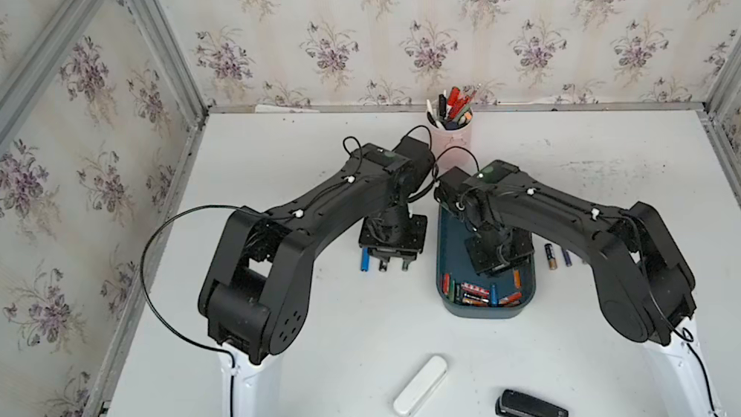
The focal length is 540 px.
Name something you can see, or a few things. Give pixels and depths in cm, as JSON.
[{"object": "white rectangular case", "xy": [408, 401], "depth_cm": 79.6}, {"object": "black stapler", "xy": [511, 403], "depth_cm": 79.1}, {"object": "pens in cup", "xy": [452, 111], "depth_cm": 109.1}]
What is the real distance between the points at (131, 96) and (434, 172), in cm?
62.2
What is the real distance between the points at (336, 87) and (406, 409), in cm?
71.0
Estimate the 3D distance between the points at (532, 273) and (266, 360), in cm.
49.0
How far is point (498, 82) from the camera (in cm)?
123.4
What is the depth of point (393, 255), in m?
0.848
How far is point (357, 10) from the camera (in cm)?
108.3
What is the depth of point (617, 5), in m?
1.091
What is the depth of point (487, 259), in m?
0.873
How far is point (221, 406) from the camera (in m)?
0.599
